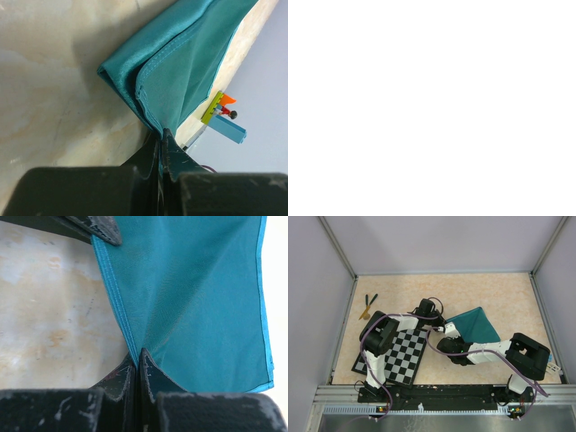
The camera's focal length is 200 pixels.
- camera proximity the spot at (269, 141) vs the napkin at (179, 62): the napkin at (179, 62)
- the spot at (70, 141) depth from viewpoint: 12.6 cm
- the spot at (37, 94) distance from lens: 8.7 cm
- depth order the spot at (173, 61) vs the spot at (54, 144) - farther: the spot at (173, 61)
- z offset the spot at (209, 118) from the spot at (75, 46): 43.2 cm
